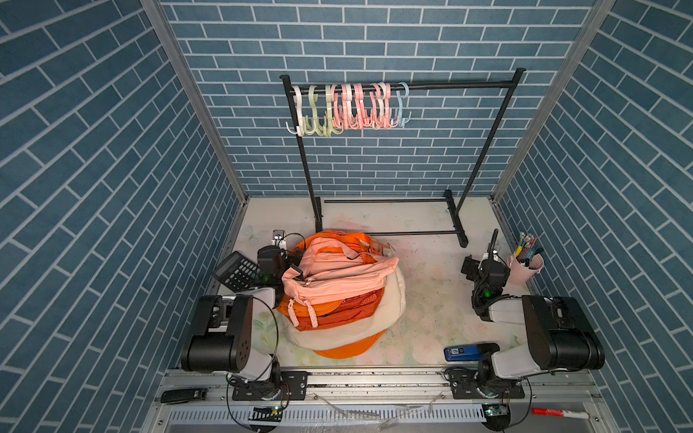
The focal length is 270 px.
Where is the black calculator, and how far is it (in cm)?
(239, 273), 95.6 cm
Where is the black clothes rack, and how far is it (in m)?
(316, 201), 1.221 m
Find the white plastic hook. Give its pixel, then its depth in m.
(299, 131), 0.724 m
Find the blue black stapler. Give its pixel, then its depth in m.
(478, 350), 0.775 m
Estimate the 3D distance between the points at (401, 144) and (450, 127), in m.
0.19
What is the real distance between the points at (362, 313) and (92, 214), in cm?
64.9
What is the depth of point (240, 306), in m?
0.48
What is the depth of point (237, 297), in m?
0.49
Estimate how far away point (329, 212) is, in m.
1.17
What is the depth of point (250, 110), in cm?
94.7
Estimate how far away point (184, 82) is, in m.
0.84
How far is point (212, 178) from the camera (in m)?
1.02
